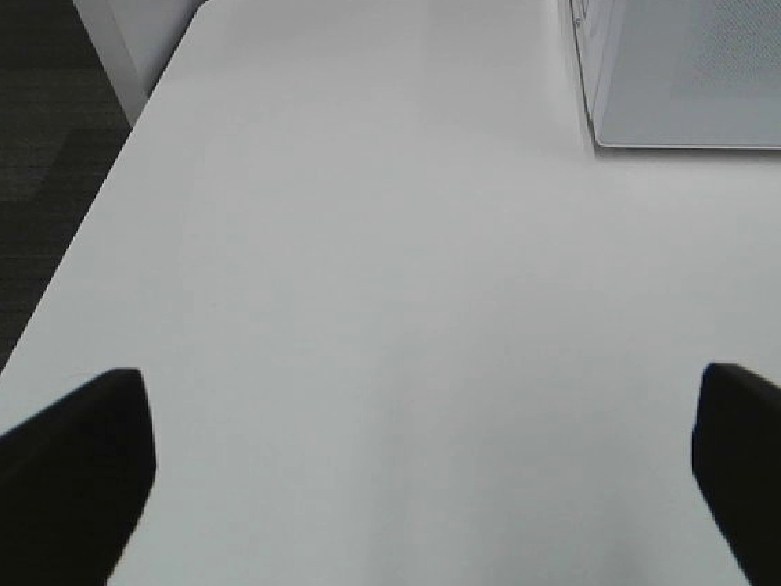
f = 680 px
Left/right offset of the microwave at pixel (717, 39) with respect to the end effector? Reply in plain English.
About 0.192 m right, I think.

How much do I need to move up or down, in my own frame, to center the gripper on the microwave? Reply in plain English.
Moving 0.035 m up aligns it.

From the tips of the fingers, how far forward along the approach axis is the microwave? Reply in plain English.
The microwave: 0.350 m.

